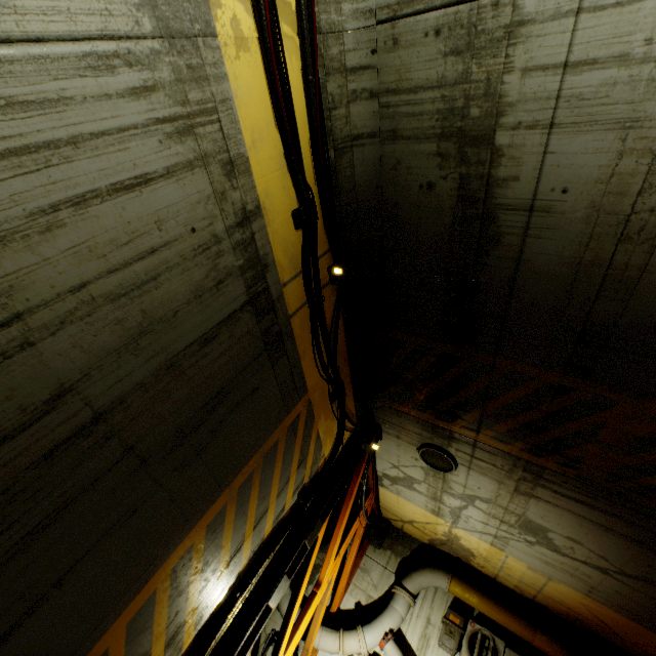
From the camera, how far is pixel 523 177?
339 centimetres

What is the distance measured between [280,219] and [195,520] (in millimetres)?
3295

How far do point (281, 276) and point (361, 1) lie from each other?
2822 mm

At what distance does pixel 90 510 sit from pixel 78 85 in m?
2.86

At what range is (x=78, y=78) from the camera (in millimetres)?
1835

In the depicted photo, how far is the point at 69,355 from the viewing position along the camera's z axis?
2.12m

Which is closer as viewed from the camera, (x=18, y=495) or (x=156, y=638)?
(x=18, y=495)

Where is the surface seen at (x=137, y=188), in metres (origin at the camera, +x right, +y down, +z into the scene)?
(-1.29, -0.95, 2.22)

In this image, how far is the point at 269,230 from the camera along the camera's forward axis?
334cm

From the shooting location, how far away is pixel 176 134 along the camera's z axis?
2354 millimetres

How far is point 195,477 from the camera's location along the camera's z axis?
10.9ft

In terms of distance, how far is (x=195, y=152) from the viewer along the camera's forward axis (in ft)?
8.20

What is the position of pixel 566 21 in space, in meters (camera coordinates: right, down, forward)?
(1.91, -2.47, 2.63)

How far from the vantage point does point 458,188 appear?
149 inches

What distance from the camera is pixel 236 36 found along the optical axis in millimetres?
2547

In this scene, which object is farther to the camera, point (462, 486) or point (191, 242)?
point (462, 486)

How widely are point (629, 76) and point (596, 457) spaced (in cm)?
479

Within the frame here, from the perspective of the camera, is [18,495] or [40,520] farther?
[40,520]

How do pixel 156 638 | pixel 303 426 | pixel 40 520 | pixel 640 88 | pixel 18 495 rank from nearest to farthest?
1. pixel 18 495
2. pixel 40 520
3. pixel 640 88
4. pixel 156 638
5. pixel 303 426

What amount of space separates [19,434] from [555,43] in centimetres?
490

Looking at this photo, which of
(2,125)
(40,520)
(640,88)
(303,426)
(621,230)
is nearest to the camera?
(2,125)

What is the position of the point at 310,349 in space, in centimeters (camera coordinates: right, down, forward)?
(-25, 29, 454)

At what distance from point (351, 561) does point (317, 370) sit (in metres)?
7.27
